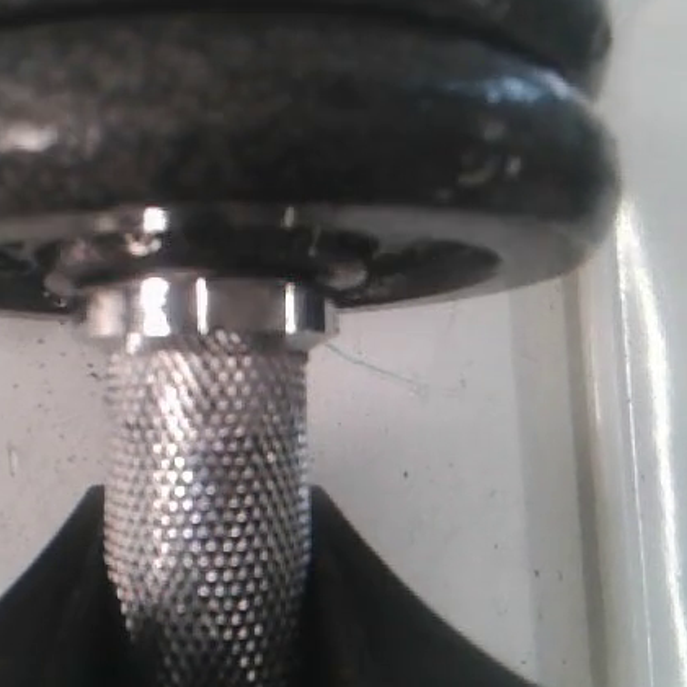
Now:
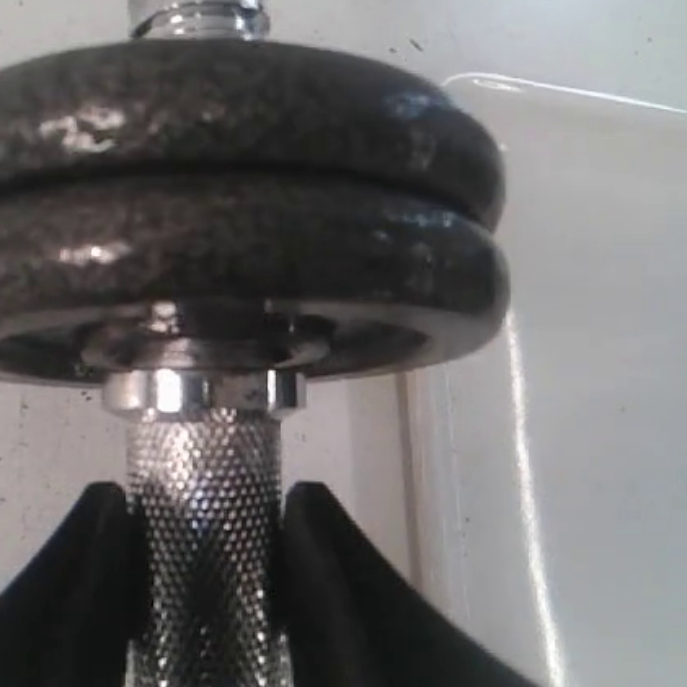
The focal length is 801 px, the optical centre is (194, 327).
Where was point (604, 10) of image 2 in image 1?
out of view
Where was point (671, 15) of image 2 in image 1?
out of view
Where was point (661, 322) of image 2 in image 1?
out of view
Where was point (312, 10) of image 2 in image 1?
out of view
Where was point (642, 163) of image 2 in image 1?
out of view
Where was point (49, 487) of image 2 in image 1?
hidden
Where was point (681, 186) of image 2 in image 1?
out of view
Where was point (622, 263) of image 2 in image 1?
out of view
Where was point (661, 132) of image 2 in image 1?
out of view
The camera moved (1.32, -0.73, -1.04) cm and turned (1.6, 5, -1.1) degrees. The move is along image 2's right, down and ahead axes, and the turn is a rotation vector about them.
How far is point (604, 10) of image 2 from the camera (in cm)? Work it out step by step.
Match in image 1: out of view, so can't triangulate
Depth by eye ≈ 27.9 cm
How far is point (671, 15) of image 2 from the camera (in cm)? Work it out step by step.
Match in image 1: out of view, so can't triangulate
Depth by eye ≈ 30.1 cm
